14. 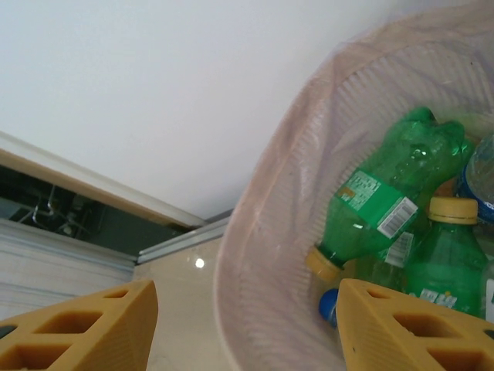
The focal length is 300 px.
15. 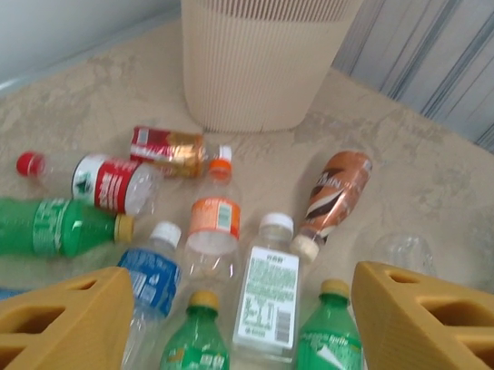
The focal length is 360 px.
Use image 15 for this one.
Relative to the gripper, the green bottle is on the left.
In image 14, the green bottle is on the right.
